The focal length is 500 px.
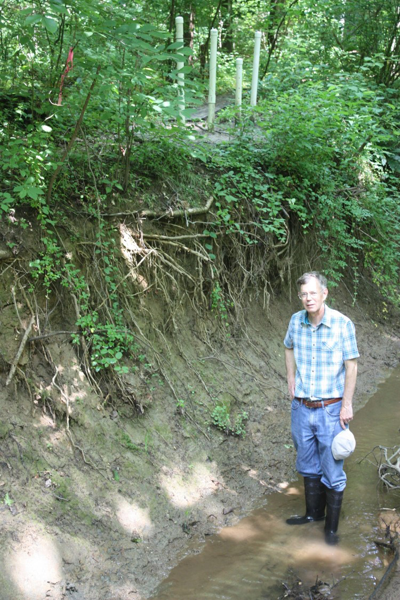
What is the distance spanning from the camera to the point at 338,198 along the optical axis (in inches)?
289

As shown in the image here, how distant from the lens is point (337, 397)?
3758 millimetres

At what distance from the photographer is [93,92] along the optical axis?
438 centimetres

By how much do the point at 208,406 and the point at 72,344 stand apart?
1.56 m

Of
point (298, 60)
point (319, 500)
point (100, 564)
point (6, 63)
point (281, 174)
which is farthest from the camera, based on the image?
point (298, 60)

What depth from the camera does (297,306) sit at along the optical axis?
7469 millimetres

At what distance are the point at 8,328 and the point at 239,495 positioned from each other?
2.48 m

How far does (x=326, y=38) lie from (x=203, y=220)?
7172 mm

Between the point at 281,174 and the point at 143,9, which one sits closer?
the point at 281,174

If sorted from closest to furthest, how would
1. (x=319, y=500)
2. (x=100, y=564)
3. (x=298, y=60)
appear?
(x=100, y=564), (x=319, y=500), (x=298, y=60)

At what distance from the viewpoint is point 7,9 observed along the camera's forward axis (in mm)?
4867

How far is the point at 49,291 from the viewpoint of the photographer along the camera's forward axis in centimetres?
436

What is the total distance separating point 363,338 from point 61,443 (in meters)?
5.55

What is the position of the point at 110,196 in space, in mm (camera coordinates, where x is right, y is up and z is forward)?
(-926, 1072, 5133)

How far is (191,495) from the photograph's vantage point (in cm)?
425

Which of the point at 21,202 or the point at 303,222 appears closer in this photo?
the point at 21,202

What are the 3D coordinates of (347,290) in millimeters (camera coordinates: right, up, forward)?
(2519, 164, 8508)

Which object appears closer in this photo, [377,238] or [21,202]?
[21,202]

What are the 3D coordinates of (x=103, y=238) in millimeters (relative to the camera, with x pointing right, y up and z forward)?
(-952, 603, 4898)

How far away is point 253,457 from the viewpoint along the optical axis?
4910 mm

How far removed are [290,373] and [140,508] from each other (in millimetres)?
1598

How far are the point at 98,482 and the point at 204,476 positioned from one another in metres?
1.03

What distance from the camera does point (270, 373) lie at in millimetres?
6133
